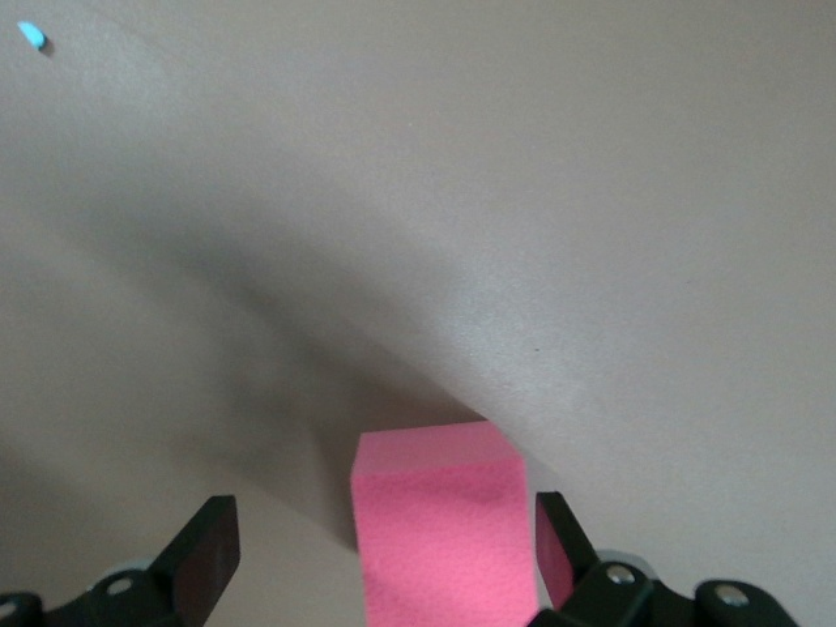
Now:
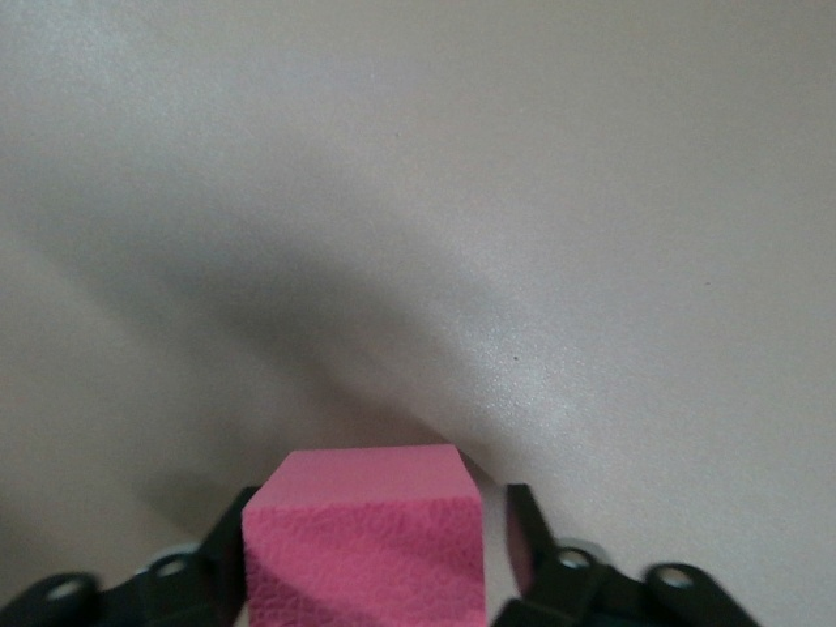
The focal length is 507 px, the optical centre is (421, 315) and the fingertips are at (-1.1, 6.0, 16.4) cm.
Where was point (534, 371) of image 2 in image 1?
[552, 360]
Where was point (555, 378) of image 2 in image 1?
[569, 364]
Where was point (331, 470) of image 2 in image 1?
[401, 446]
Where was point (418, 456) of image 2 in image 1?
[466, 432]
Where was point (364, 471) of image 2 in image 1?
[428, 445]
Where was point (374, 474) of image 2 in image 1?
[437, 447]
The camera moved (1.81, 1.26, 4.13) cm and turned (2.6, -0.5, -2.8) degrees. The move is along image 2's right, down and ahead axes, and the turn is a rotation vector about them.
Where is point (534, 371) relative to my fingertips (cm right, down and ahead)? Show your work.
In image 1: (552, 360)
Lens distortion: small
With the camera's turn undone = (552, 360) rotated by (-2.6, 0.5, 2.8) degrees = (555, 390)
Shift in x = 555 − 534 = 21 px
Pixels from centre = 555 − 421 = 134 px
Depth = (focal length × move right − pixels from centre × move ahead) ÷ shift = (507 × 1.81 − 134 × 4.13) ÷ 21 = (917.67 − 553.42) ÷ 21 = 364.25 ÷ 21 = 17.3 cm
Right of the camera = (x − centre x) × depth ÷ focal length = (534 − 421) × 17.3 ÷ 507 = 3.9 cm
Down from the camera = (y − centre y) × depth ÷ focal length = (371 − 315) × 17.3 ÷ 507 = 1.9 cm
Offset = (right, down, depth) − fingertips = (3.9, 1.9, 17.3) − (-1.1, 6.0, 16.4) = (5.0, -4.1, 0.9) cm
Between the fingers? no
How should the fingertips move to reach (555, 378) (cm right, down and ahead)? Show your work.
In image 1: (569, 364)
Lens distortion: small
With the camera's turn undone = (569, 364) rotated by (-2.6, 0.5, 2.8) degrees = (572, 395)
Shift in x = 572 − 555 = 17 px
Pixels from centre = 572 − 421 = 151 px
Depth = (focal length × move right − pixels from centre × move ahead) ÷ shift = (507 × 1.81 − 151 × 4.13) ÷ 17 = (917.67 − 623.63) ÷ 17 = 294.04 ÷ 17 = 17.3 cm
Right of the camera = (x − centre x) × depth ÷ focal length = (555 − 421) × 17.3 ÷ 507 = 4.6 cm
Down from the camera = (y − centre y) × depth ÷ focal length = (378 − 315) × 17.3 ÷ 507 = 2.1 cm
Offset = (right, down, depth) − fingertips = (4.6, 2.1, 17.3) − (-1.1, 6.0, 16.4) = (5.7, -3.9, 0.9) cm
Between the fingers? no
